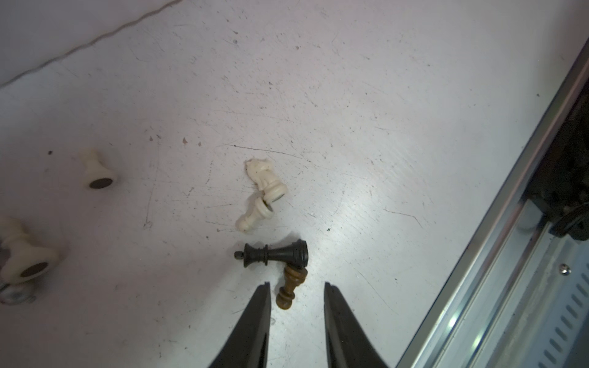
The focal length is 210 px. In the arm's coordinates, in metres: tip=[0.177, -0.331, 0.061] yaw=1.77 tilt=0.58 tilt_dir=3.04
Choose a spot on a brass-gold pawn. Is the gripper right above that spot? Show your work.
Brass-gold pawn: at (295, 275)
Going straight down, the gripper lands at: (284, 268)
Offset right in the image ≈ 0.006 m
Offset up in the image ≈ -0.003 m
Image right, in the arm's axes = (cos(yaw), sin(yaw)) = (cos(1.77), sin(1.77)) = (-0.198, 0.980)
Image up, in the arm's axes = (-sin(yaw), cos(yaw)) = (-0.980, -0.198)
Move = offset right × image right + offset up × image up = 0.006 × (-0.198, 0.980) + (-0.003) × (-0.980, -0.198) = (0.002, 0.006) m
New position = tip + move = (0.177, -0.331) + (0.002, 0.006) = (0.179, -0.325) m
Length of the move = √(0.002² + 0.006²) = 0.006 m
Lined up (within 0.02 m)? 0.006 < 0.02, so yes
